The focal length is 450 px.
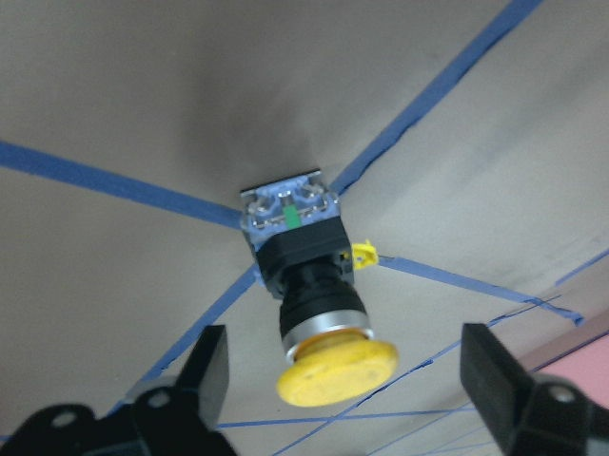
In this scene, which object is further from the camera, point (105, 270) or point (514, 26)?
point (105, 270)

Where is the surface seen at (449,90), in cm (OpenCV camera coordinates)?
(4.9, -4.9, 16.0)

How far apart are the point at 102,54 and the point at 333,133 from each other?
7.7cm

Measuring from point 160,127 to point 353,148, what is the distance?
0.070 meters

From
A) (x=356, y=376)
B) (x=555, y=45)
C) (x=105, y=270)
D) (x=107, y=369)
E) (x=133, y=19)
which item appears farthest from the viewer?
(x=107, y=369)

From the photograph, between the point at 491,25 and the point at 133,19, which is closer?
the point at 133,19

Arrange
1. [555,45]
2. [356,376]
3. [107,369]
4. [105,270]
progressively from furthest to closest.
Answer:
[107,369], [105,270], [555,45], [356,376]

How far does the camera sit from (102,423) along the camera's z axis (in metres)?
0.101

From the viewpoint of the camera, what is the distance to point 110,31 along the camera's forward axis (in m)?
0.113

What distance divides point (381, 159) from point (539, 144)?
78 millimetres

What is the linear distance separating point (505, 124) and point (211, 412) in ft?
0.506

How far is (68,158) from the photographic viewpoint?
0.138 metres

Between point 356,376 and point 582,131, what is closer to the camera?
point 356,376

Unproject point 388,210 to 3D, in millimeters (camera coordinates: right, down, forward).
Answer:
(36, -8, 207)

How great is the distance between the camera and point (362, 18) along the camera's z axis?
0.422 feet

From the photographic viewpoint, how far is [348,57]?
0.137m

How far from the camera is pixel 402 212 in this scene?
211mm

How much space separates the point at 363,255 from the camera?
19.2 centimetres

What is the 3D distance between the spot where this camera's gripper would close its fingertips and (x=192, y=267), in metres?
0.079

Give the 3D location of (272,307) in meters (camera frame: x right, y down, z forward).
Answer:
(-0.022, 0.045, 0.248)

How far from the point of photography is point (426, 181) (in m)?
0.198

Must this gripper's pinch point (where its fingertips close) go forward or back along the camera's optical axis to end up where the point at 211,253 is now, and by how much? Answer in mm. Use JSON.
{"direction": "forward", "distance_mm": 36}

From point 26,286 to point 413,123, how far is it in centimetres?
16.6

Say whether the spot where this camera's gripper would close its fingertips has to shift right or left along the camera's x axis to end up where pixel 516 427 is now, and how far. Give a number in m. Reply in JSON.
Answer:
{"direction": "right", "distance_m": 0.029}

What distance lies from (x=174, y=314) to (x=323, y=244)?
0.370 feet

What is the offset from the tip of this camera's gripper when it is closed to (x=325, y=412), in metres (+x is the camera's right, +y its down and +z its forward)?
(0.002, 0.151, 0.294)

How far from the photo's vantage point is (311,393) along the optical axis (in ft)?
0.447
